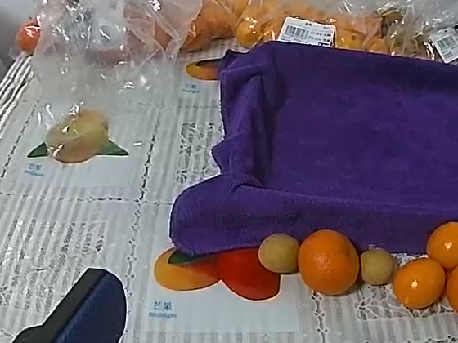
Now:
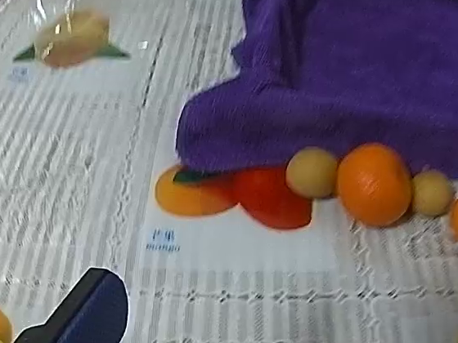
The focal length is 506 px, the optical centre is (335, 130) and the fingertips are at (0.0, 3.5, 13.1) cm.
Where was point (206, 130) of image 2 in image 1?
[193, 220]
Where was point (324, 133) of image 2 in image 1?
[288, 221]
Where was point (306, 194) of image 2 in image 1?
[274, 270]
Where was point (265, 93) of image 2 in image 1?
[239, 190]
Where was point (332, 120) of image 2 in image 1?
[294, 211]
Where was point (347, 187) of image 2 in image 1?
[306, 265]
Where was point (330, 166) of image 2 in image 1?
[293, 248]
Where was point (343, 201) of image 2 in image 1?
[303, 276]
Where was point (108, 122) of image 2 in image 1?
[113, 212]
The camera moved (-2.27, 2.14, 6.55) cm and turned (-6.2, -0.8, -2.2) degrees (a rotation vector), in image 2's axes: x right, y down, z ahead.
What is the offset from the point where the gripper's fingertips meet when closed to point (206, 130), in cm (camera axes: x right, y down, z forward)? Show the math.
Match in image 1: (193, 220)
Lens distortion: too large to triangulate
Depth by eye: about 26.7 cm
Right of the camera: about -7.0 cm
Down from the camera: about 0.0 cm
Offset = (right, down, depth) - fingertips = (-7.0, 0.0, 26.7) - (0.0, 3.5, 13.1) = (-7.0, -3.5, 13.6) cm
Between the fingers? no
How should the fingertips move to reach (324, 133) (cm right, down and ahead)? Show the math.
Match in image 1: (288, 221)
Lens distortion: small
Corrected for the turn = (288, 221) rotated by (6.2, 0.8, 2.2) degrees = (293, 164)
Parallax in x = 293 - 324 = -31 px
Pixels from centre = 293 - 335 = -42 px
Depth = (focal length * move right - pixels from centre * move ahead) / parallax = (506 * (-2.27) - (-42) * 6.55) / (-31) = (-1148.62 - (-275.1)) / (-31) = -873.52 / (-31) = 28.2 cm
Right of the camera = (x - centre x) * depth / focal length = (324 - 335) * 28.2 / 506 = -0.6 cm
Down from the camera = (y - centre y) * depth / focal length = (133 - 130) * 28.2 / 506 = 0.2 cm
Offset = (right, down, depth) - fingertips = (-0.6, 0.2, 28.2) - (0.0, 3.5, 13.1) = (-0.6, -3.3, 15.1) cm
Between the fingers? no
